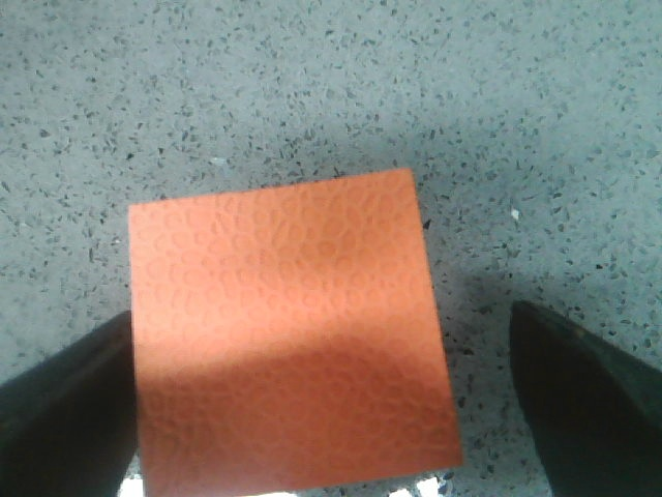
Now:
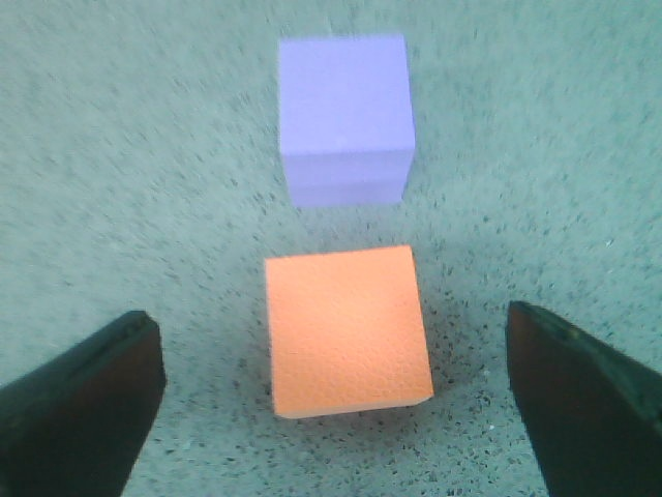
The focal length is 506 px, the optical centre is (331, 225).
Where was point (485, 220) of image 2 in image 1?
[40, 133]
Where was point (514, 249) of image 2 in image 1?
[73, 180]
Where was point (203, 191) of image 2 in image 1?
out of view
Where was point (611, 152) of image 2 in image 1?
[264, 30]
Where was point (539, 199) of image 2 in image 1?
[132, 102]
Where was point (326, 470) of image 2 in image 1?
out of view
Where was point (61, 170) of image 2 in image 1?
out of view
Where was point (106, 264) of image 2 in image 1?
out of view
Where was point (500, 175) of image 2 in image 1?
[81, 62]
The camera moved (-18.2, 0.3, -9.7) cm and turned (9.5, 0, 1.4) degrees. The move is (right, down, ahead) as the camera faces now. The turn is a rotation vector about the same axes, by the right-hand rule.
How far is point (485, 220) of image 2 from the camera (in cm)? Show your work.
In image 1: (40, 133)
Lens distortion: small
Corrected for the turn = (40, 133) rotated by (-9.5, 0, -1.4) degrees = (43, 225)
Parallax in x = 43 − 485 = -442 px
Pixels from centre = 43 − 331 = -288 px
Depth = (focal length × move right − pixels from centre × move ahead) ÷ parallax = (506 × (-18.2) − (-288) × (-9.7)) ÷ (-442) = (-9209.2 − 2793.6) ÷ (-442) = -12002.8 ÷ (-442) = 27.2 cm
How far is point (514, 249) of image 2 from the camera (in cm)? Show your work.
In image 1: (73, 180)
Lens distortion: small
Corrected for the turn = (73, 180) rotated by (-9.5, 0, -1.4) degrees = (73, 270)
Parallax in x = 73 − 514 = -441 px
Pixels from centre = 73 − 331 = -258 px
Depth = (focal length × move right − pixels from centre × move ahead) ÷ parallax = (506 × (-18.2) − (-258) × (-9.7)) ÷ (-441) = (-9209.2 − 2502.6) ÷ (-441) = -11711.8 ÷ (-441) = 26.6 cm
